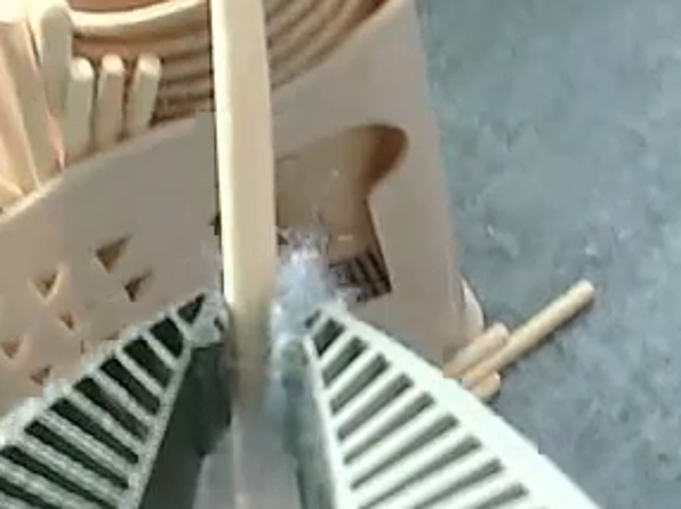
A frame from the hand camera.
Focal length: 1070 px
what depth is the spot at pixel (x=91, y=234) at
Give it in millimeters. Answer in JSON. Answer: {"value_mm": 227}
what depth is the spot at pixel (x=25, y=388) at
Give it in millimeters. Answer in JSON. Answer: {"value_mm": 260}
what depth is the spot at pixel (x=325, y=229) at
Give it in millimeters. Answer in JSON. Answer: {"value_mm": 274}
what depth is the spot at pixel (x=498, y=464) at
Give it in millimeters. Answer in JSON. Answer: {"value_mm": 100}
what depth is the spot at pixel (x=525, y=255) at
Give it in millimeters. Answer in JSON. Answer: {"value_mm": 360}
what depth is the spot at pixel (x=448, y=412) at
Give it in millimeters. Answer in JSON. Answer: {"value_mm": 106}
